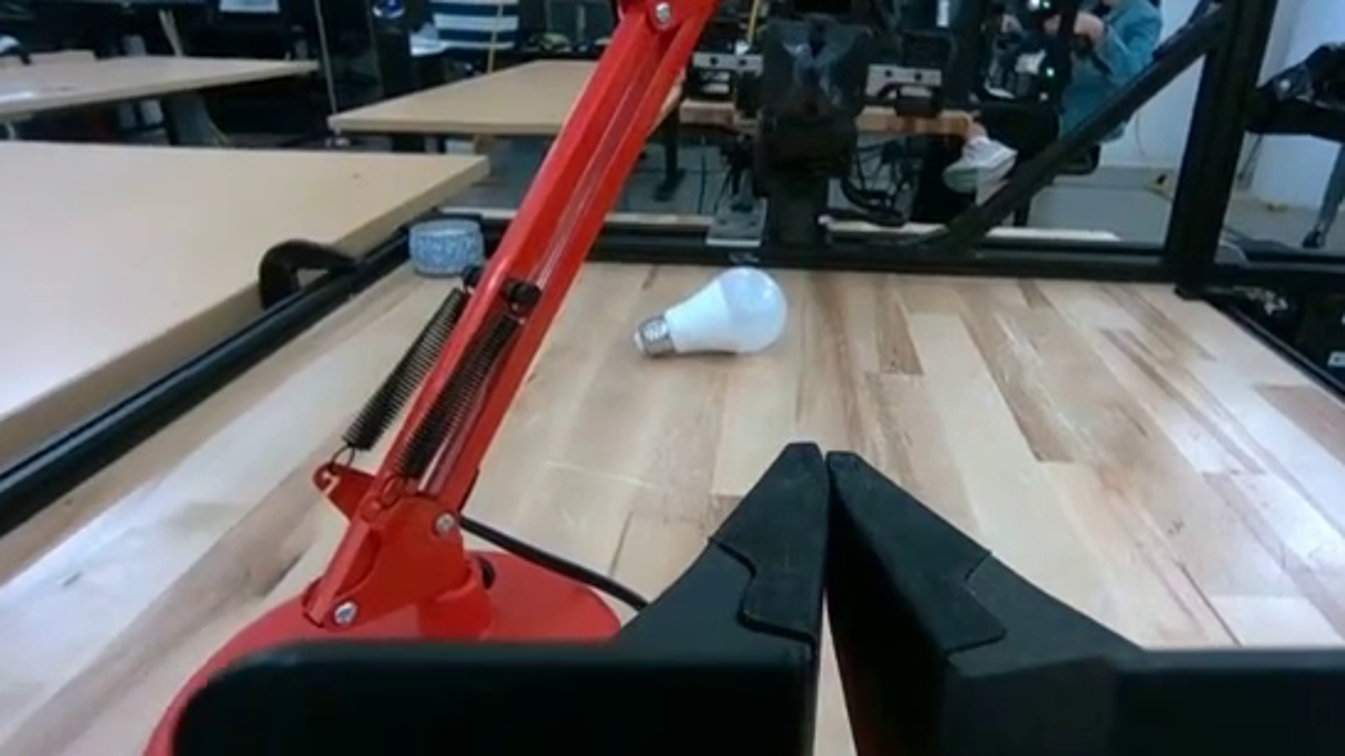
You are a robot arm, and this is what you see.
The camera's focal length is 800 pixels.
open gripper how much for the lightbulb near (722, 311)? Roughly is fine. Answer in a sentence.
The lightbulb near (722, 311) has a width of 5 centimeters.
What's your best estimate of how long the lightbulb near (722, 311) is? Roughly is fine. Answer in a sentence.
The overall length of the lightbulb near (722, 311) works out to 8 centimeters.
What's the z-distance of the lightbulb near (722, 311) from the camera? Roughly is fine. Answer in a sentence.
Seen from the camera, the lightbulb near (722, 311) lies at a depth of 54 centimeters.
